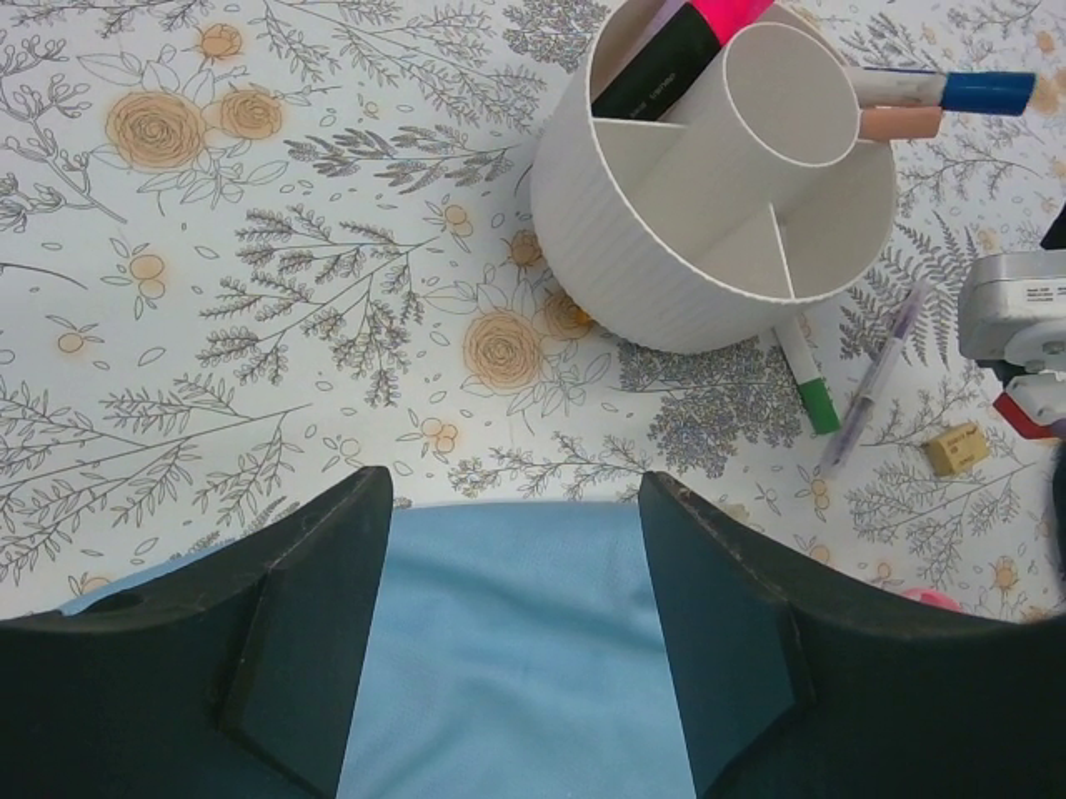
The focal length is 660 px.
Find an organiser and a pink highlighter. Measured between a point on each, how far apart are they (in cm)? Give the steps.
Organiser: at (697, 225), depth ≈ 28.2 cm
Pink highlighter: at (675, 57), depth ≈ 25.8 cm
Difference in the image plane ≈ 6.2 cm
Depth difference = 28.2 − 25.8 = 2.4 cm
Distance = √(difference in the image plane² + depth difference²) = √(6.2² + 2.4²) = 6.6 cm
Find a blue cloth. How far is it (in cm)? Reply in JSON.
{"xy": [517, 683], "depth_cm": 26.1}
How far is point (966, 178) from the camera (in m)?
0.448
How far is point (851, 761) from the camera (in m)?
0.061
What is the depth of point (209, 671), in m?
0.065
